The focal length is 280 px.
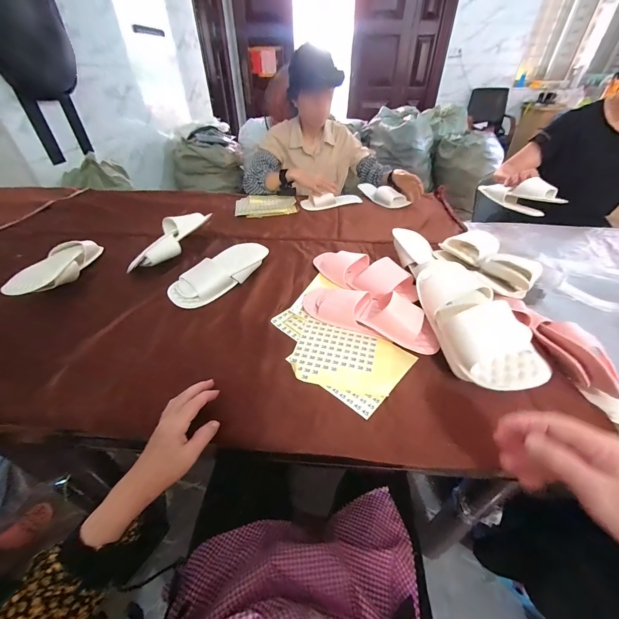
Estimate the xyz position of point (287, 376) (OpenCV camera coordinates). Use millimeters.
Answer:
(-37, 110, 473)

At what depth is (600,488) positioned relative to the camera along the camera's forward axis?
215mm

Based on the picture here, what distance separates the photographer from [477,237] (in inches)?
25.50

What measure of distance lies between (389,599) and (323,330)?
1.329 ft

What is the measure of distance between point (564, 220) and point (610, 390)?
1.285 metres

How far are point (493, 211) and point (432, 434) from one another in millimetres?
1500

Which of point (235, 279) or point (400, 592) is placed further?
point (235, 279)

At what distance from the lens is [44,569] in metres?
0.286

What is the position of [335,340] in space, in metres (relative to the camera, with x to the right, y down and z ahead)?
(0.048, 0.056, 0.521)

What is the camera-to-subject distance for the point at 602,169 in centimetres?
120.3

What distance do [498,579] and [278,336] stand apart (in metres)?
1.043

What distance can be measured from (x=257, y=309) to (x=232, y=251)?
0.547ft

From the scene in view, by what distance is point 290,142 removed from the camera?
1.151m

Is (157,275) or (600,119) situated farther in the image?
(600,119)

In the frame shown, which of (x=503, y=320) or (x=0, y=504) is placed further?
(x=0, y=504)

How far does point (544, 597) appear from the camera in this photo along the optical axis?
78.6 centimetres

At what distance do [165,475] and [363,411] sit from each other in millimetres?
261

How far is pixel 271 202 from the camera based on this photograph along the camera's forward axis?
1.061 meters

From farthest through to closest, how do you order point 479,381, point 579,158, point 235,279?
point 579,158 → point 235,279 → point 479,381

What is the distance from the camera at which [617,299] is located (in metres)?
0.780

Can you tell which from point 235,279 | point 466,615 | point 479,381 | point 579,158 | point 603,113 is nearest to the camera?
point 479,381

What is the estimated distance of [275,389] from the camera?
1.545 ft

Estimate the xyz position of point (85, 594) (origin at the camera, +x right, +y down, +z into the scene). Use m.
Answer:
(-0.227, 0.289, 0.289)
